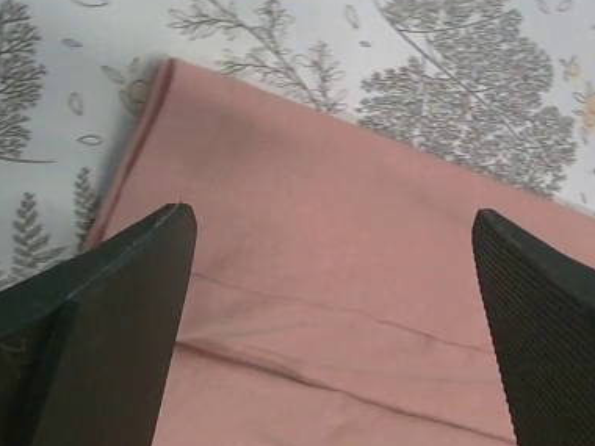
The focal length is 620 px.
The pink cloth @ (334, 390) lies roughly six inches from the fingertips.
